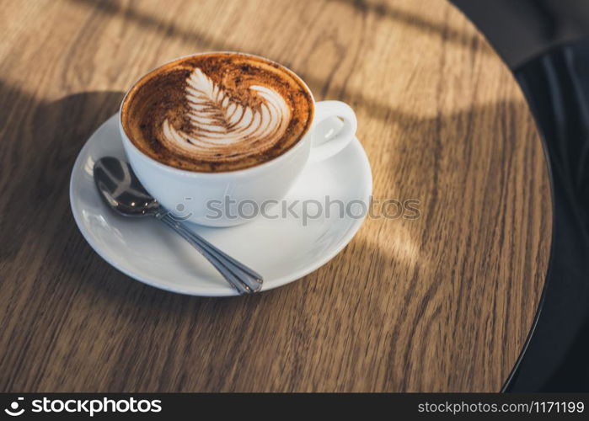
How far are the white saucer at pixel x=239, y=242 and the white ceramic coffee cup at pixel x=242, y=182 from each other? Use cm. A rough figure will do.
4 centimetres
Depth reading at the white saucer? Use cm. A rough figure will do.
44 centimetres
What's the camera's distance to the cup rim at pixel x=230, y=172? Use cm. A rough figure will do.
41 centimetres
How far away does the white ceramic coffee cup sit from the point where this was shot? Use cm. A rough figure will do.
42 centimetres
What depth would a depth sensor at the camera report for the spot at x=178, y=247? Use cm. A rough figure will do.
44 centimetres
